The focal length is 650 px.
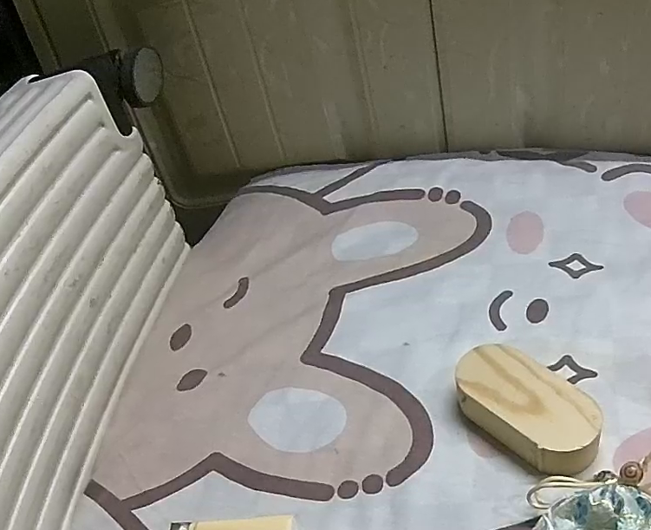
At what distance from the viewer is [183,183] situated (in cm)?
65.9

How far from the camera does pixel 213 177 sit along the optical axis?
2.125ft

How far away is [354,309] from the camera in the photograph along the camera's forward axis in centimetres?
44.7

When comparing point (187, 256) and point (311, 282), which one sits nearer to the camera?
point (311, 282)

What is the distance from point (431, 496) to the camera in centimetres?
31.9

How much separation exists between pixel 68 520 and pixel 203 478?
0.110m

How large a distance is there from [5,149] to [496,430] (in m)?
0.343

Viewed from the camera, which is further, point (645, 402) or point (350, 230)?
point (350, 230)

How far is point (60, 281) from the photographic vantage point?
0.414 meters

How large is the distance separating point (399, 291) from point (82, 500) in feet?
0.853

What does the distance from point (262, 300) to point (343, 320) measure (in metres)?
0.073

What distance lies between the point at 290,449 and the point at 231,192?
13.67 inches

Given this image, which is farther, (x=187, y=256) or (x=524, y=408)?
(x=187, y=256)

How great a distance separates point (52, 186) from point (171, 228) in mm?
152

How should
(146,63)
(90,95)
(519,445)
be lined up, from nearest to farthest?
(519,445)
(90,95)
(146,63)

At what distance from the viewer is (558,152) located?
0.533 meters

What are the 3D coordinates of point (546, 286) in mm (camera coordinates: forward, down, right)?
(420, 12, 148)

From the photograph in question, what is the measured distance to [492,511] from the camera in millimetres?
304

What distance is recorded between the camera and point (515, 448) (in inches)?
12.68

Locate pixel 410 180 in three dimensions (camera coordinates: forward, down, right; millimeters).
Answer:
(541, -71, 69)

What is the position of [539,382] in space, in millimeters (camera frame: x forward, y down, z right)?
(334, 62, 116)

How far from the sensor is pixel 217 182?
0.652m

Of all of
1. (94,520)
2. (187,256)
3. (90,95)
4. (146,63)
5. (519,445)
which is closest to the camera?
(519,445)
